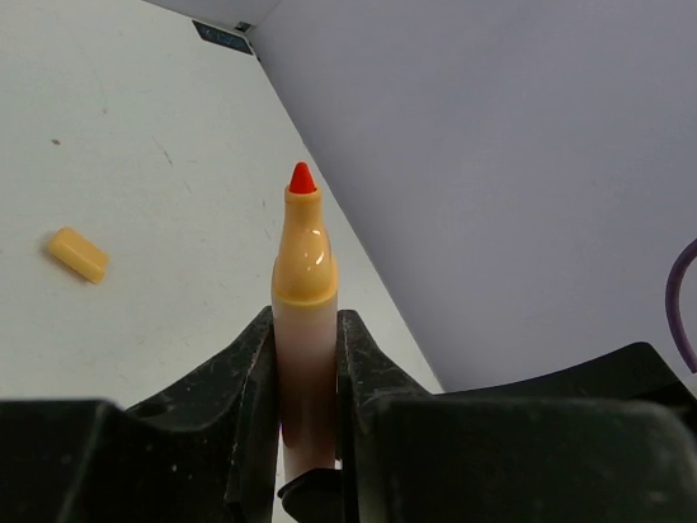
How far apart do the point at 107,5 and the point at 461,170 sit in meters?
0.475

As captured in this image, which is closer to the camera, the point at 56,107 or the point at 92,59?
the point at 56,107

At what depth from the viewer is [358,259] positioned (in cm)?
68.9

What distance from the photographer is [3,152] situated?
0.356 meters

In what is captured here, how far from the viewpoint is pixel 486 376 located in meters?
0.720

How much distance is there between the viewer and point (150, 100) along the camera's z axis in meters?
0.512

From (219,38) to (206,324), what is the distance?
0.450 m

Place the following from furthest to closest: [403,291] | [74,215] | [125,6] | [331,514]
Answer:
[403,291], [125,6], [74,215], [331,514]

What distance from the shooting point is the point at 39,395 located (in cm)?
29.9

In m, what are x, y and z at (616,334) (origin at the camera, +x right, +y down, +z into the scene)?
(0.338, 0.092, 0.637)

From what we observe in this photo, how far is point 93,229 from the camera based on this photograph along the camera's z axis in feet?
1.263

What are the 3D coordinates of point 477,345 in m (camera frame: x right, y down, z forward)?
(0.185, 0.121, 0.719)

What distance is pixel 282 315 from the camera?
0.106m

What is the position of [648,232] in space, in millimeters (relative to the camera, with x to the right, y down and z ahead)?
(358, -34, 605)

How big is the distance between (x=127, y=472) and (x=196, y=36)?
0.702 meters

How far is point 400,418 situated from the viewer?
0.034 m

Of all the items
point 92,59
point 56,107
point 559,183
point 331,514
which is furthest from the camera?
point 559,183

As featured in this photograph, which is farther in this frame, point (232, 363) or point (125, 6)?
point (125, 6)

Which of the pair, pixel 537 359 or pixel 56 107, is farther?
pixel 537 359

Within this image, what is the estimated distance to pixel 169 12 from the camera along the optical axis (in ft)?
2.042

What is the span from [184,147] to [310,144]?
0.992 feet

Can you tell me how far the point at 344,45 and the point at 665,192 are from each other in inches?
18.58

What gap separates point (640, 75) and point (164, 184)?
1.786 feet
